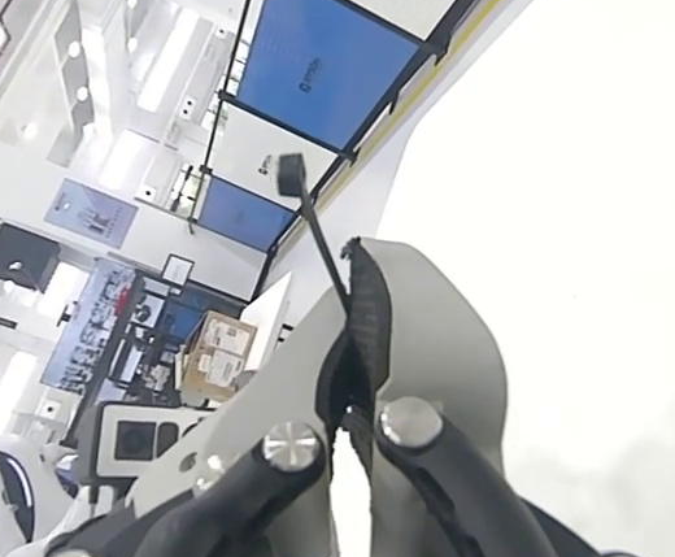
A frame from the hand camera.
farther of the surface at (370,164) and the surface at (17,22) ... the surface at (17,22)
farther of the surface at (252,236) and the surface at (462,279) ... the surface at (252,236)
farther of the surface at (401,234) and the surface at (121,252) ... the surface at (121,252)
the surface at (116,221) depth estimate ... 5.29 m
